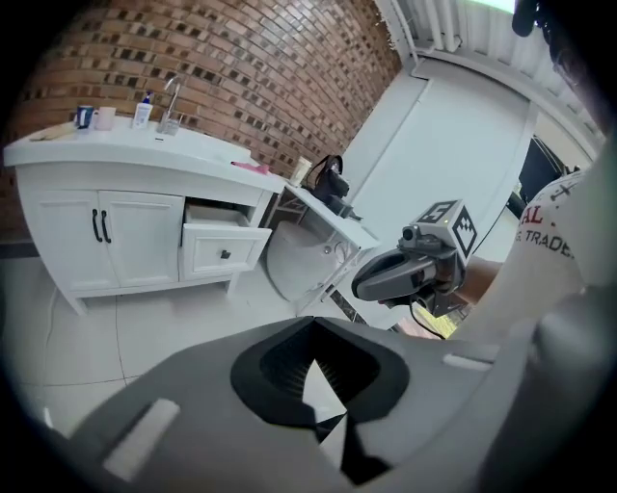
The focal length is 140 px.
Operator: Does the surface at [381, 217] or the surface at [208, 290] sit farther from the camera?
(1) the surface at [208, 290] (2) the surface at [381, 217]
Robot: 2
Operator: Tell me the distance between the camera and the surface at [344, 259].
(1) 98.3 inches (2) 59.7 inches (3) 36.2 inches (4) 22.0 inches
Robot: 3
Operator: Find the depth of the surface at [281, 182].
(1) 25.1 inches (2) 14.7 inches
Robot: 1
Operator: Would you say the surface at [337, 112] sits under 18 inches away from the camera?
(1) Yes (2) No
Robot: 2
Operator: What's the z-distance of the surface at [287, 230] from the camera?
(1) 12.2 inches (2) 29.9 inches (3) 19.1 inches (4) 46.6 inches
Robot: 4
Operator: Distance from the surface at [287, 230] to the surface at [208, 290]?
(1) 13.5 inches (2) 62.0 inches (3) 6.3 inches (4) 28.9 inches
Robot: 4
